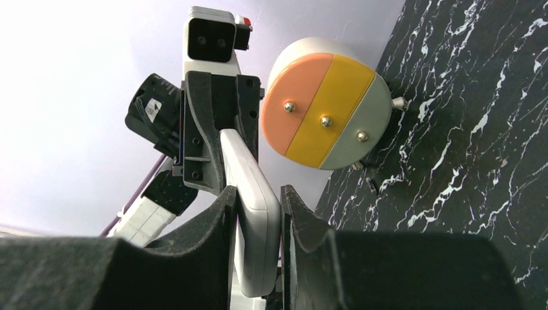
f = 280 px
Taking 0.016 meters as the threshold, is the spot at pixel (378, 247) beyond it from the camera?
Yes
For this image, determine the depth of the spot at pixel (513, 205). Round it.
0.29 meters
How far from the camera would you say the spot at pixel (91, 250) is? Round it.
0.03 meters
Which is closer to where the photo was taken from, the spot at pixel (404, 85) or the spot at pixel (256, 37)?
The spot at pixel (404, 85)
